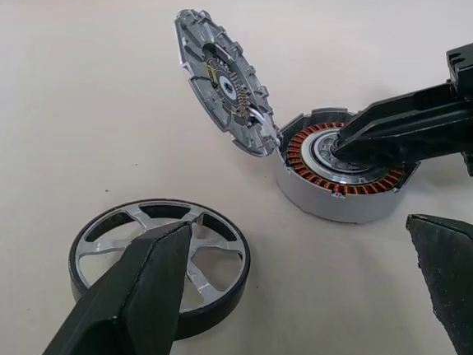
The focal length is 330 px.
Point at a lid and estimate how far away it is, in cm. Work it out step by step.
Location: (224, 81)
Endpoints: (181, 11), (269, 154)
Span in pixels = √((269 - 181)² + (154 - 11)²) = 168 px
Physical span ≈ 8.5 cm
Depth = focal length × physical span / span in pixels = 330 × 8.5 / 168 = 16.7 cm
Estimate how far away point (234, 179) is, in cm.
21.2
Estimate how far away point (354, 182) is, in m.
0.18
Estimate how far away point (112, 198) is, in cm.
19.3
